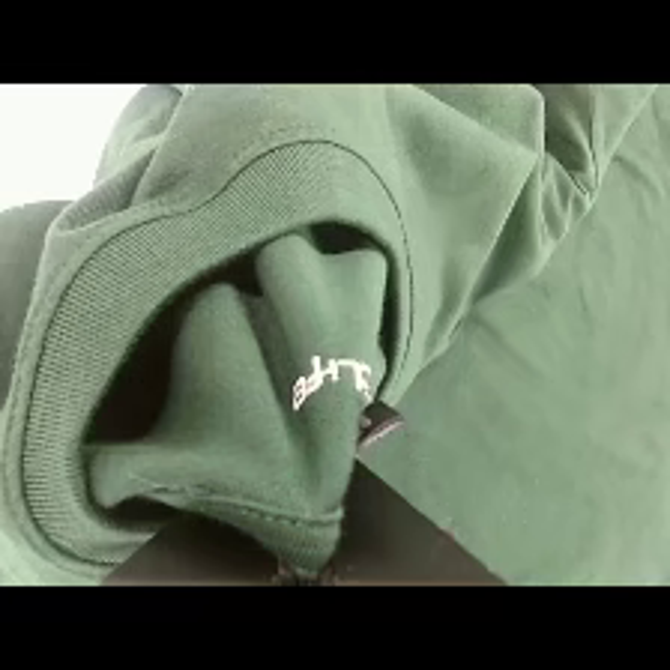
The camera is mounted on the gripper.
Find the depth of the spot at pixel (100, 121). That's 0.29m.
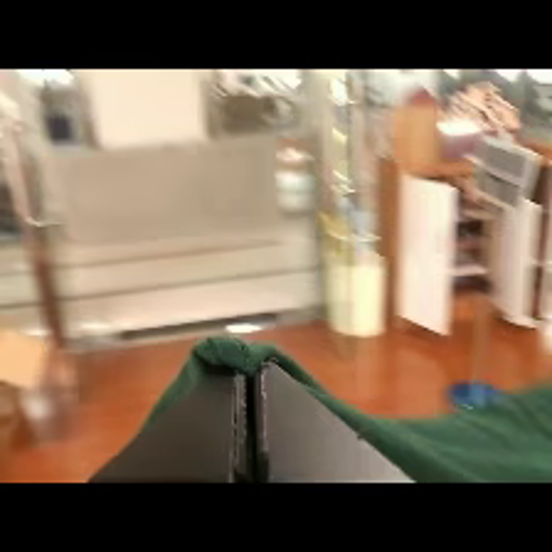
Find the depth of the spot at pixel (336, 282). That's 2.42m.
